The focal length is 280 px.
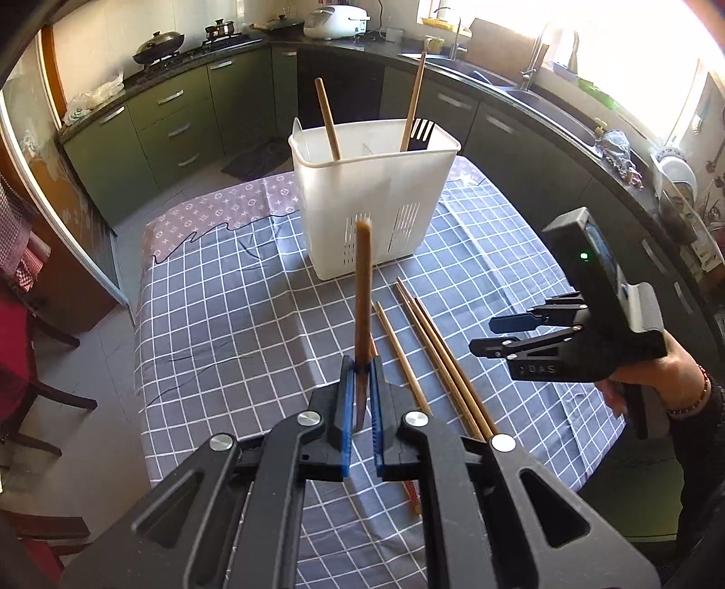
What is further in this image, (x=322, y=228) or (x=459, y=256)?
(x=459, y=256)

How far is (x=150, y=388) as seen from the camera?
23.0 cm

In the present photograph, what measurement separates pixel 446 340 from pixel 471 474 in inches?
9.14

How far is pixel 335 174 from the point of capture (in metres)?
0.189

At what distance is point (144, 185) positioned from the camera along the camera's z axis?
1.168 metres

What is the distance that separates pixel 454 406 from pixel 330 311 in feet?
0.537

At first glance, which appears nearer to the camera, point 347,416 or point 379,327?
point 347,416

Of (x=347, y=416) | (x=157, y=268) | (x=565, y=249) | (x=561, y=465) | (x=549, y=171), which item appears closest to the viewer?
(x=347, y=416)

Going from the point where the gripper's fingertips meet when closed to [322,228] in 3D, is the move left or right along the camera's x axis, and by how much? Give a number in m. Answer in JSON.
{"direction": "left", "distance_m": 0.032}

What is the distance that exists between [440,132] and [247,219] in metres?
0.273

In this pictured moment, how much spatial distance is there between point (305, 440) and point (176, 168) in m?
1.806

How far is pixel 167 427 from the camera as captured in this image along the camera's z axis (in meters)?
0.213

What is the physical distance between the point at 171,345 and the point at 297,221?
22.4 cm

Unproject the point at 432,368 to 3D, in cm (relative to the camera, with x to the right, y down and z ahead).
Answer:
(7.4, 7.3, 27.3)

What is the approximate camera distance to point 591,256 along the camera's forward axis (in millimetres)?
123

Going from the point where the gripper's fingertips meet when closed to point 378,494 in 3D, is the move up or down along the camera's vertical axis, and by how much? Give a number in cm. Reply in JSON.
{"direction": "down", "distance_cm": 14.4}

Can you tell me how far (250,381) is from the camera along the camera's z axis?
0.824 ft

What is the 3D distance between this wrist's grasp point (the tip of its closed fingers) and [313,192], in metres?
0.139

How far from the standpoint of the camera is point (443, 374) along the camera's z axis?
0.266 m

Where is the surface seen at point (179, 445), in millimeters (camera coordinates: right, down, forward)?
(-181, 149, 206)

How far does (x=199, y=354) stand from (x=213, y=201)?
0.809 feet

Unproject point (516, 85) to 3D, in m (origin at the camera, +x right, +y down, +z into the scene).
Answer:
(0.655, -0.882, 0.773)

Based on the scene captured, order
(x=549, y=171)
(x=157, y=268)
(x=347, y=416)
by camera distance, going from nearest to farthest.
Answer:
(x=347, y=416)
(x=157, y=268)
(x=549, y=171)

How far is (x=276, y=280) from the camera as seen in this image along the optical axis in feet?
1.019

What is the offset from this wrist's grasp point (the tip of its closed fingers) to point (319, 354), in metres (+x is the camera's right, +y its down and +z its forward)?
(-0.040, 0.023, 0.141)

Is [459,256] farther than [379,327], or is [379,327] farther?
[459,256]

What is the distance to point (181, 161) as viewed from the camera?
4.143 ft
